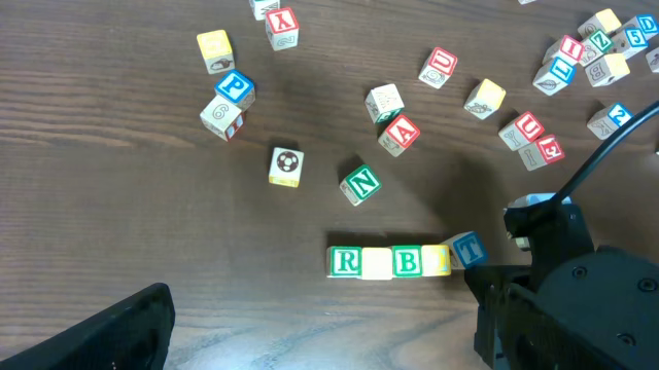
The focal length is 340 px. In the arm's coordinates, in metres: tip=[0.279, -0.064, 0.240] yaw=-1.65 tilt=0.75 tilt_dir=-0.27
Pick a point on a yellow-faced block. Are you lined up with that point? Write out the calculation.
Yellow-faced block: at (376, 256)
Spot straight below the gripper: (284, 286)
Error right in the picture ≈ 0.084 m
Error up in the picture ≈ 0.029 m
Picture right, in the arm's axes = (cos(yaw), sin(yaw)) = (cos(-1.65), sin(-1.65)) = (-0.079, -0.997)
Picture up, in the arm's axes = (-sin(yaw), cos(yaw)) = (0.997, -0.079)
Move = error right × picture right + error up × picture up = 0.084 × (-0.079, -0.997) + 0.029 × (0.997, -0.079) = (0.022, -0.086) m
Goal = tip + move = (0.279, -0.064) + (0.022, -0.086) = (0.301, -0.150) m
Length of the move = √(0.022² + (-0.086)²) = 0.089 m
Lined up (within 0.02 m)? 0.089 ≥ 0.02, so no
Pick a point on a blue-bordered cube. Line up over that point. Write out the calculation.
Blue-bordered cube: at (234, 87)
Spot straight below the gripper: (284, 286)
Error right in the picture ≈ -0.062 m
Error up in the picture ≈ 0.193 m
Picture right, in the arm's axes = (cos(yaw), sin(yaw)) = (cos(-1.65), sin(-1.65)) = (-0.079, -0.997)
Picture up, in the arm's axes = (-sin(yaw), cos(yaw)) = (0.997, -0.079)
Move = error right × picture right + error up × picture up = -0.062 × (-0.079, -0.997) + 0.193 × (0.997, -0.079) = (0.197, 0.047) m
Goal = tip + move = (0.279, -0.064) + (0.197, 0.047) = (0.476, -0.017) m
Length of the move = √(0.197² + 0.047²) = 0.203 m
Lined up to begin with (within 0.02 m)? 0.203 ≥ 0.02, so no
